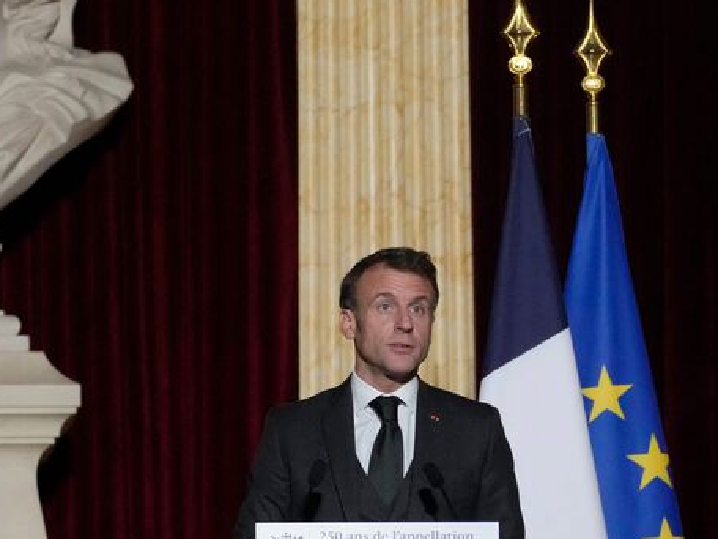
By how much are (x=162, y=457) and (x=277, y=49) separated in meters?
1.28

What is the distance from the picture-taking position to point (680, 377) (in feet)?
42.3

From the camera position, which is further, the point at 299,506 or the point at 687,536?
the point at 687,536

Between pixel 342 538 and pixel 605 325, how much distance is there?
188 inches

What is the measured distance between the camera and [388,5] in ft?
41.9

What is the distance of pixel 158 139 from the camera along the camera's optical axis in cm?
1268

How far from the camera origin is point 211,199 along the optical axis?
12.7 meters

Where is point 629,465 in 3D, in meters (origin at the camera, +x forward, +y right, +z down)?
(11.23, 0.70, 0.51)

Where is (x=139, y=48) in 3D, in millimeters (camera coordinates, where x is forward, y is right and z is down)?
(12737, -651, -656)

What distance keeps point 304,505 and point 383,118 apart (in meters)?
5.04

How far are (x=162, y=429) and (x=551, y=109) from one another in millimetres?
1559

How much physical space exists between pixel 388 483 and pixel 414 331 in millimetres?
287

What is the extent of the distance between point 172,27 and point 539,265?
1.96 meters

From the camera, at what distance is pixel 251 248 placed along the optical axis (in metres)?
12.7

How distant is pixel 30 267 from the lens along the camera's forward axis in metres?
12.6

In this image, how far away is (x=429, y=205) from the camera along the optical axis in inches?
499

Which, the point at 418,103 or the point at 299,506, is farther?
the point at 418,103

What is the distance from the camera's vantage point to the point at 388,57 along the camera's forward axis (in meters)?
12.7

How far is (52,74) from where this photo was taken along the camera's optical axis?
37.4 ft

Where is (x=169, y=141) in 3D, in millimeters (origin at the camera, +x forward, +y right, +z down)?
(12718, -562, -380)

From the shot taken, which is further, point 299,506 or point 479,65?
point 479,65
